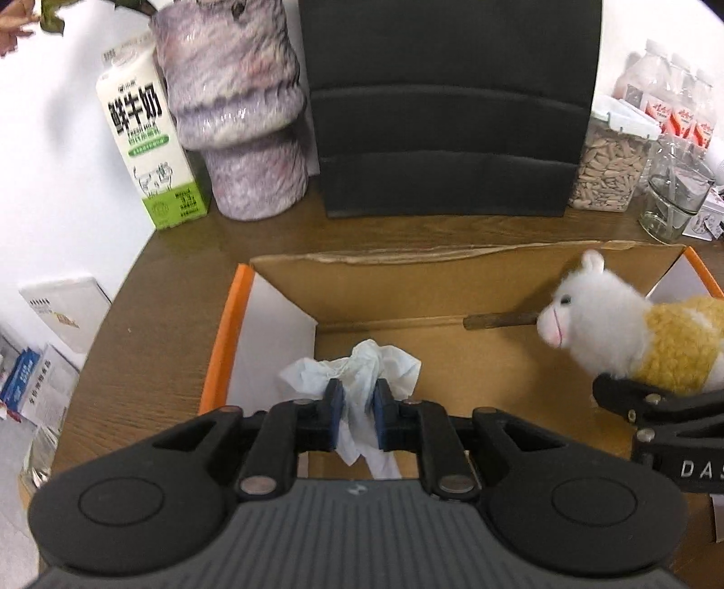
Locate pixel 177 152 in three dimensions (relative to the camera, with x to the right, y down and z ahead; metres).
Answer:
(-0.194, -0.161, 0.298)

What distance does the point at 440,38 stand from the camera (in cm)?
20.1

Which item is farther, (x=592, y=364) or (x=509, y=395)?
(x=509, y=395)

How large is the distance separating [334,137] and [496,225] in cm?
17.4

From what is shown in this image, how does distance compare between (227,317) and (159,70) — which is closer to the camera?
(227,317)

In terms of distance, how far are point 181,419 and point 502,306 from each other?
23.7 cm

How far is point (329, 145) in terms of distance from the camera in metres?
0.276

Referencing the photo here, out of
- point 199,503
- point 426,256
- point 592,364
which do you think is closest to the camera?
point 199,503

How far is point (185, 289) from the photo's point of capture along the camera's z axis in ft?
0.936

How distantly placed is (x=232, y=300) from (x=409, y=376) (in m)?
0.097

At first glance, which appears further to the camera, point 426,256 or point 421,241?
point 421,241

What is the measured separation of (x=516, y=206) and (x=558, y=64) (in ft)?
0.503

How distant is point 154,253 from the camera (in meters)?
0.331

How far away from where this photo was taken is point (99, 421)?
0.658 feet

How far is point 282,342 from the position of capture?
0.630 feet

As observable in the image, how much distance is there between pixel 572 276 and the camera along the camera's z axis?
0.166 m

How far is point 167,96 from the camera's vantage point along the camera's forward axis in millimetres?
255

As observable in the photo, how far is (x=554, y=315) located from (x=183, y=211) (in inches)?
15.11

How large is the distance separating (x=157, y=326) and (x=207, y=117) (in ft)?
0.617

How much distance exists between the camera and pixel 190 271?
30.2 cm

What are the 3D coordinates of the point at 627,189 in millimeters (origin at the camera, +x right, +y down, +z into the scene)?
(311, -131, 282)

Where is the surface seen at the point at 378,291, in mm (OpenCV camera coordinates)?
(12, -7, 207)

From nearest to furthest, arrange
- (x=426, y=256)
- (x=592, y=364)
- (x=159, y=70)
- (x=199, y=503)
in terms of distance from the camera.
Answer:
(x=199, y=503)
(x=592, y=364)
(x=426, y=256)
(x=159, y=70)
